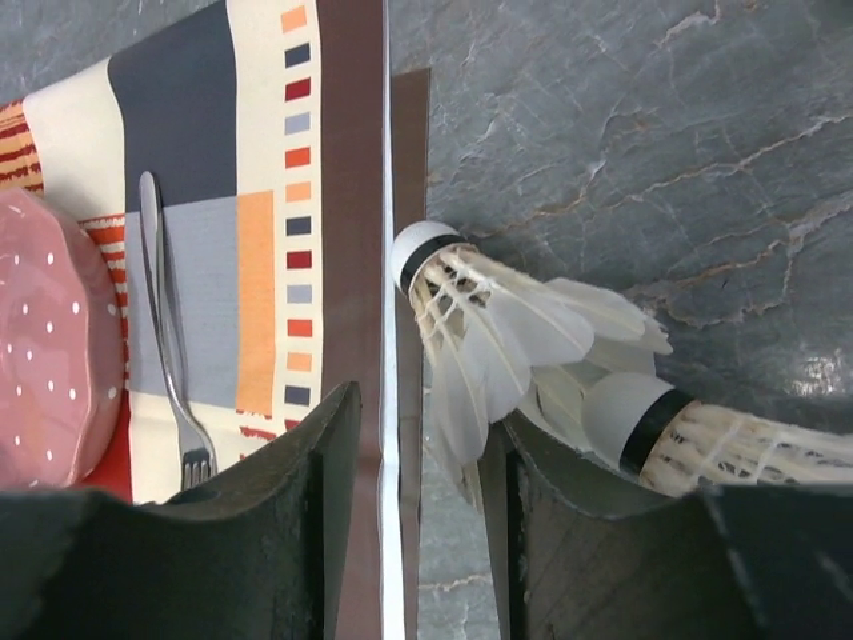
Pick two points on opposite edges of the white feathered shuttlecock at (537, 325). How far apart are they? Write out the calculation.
True span: about 5.3 cm
Opposite edges: (427, 353), (631, 303)
Apparent span = sqrt((631 - 427)^2 + (353 - 303)^2) = 210 px
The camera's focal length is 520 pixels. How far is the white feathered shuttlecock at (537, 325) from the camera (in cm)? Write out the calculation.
Depth = focal length * true span / apparent span = 520 * 5.3 / 210 = 13.1 cm
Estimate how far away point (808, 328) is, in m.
0.129
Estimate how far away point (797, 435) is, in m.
0.106
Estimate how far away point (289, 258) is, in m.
0.219
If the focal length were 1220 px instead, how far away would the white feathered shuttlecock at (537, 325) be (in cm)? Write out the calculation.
Depth = focal length * true span / apparent span = 1220 * 5.3 / 210 = 30.8 cm
